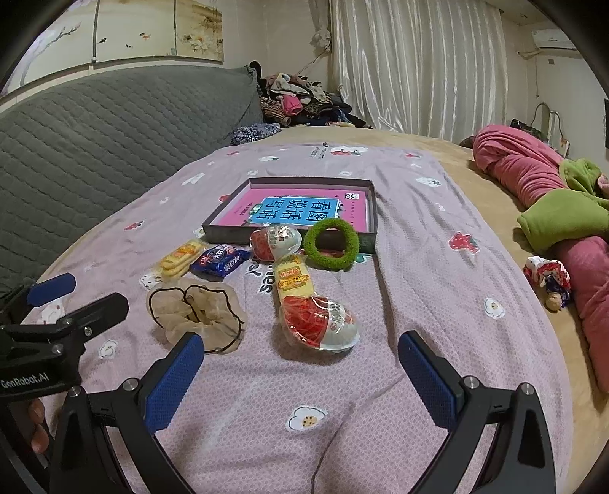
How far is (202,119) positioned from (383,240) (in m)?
1.164

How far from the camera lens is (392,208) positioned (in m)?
0.449

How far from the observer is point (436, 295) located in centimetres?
25.8

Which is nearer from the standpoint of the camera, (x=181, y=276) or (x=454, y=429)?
(x=454, y=429)

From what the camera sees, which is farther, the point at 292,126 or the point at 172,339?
the point at 292,126

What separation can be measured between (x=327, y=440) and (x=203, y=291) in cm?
19.2

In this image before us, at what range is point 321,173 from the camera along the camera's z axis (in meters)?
0.607

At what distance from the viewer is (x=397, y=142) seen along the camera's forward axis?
105.1 cm

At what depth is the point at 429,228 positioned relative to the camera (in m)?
0.386

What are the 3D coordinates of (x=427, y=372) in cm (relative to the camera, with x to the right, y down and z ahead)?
(4.9, 4.2, 7.6)

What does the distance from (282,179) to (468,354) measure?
525mm

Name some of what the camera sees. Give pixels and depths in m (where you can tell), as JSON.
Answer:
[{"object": "small doll", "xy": [548, 279]}, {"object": "yellow snack pack", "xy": [293, 277], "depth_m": 0.272}]

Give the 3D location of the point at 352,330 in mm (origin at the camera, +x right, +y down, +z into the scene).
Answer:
(45, 58, 201)

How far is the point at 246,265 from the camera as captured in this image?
0.348 meters

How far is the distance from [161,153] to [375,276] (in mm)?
975

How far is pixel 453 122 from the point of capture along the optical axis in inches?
75.19

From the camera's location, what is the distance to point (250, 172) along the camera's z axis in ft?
2.167

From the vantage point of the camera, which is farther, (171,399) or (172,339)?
(172,339)
